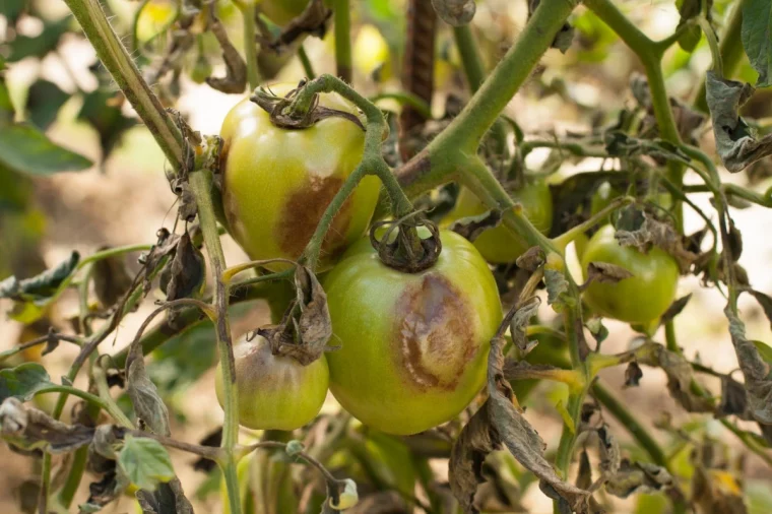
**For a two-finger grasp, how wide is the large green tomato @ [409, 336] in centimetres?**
7.0 centimeters

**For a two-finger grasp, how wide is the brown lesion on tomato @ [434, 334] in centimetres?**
3.1 centimeters

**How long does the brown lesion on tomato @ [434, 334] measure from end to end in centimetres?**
4.4 centimeters

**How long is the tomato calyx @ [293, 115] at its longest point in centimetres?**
4.6 centimeters

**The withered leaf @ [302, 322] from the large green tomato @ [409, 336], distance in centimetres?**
5.1 centimeters

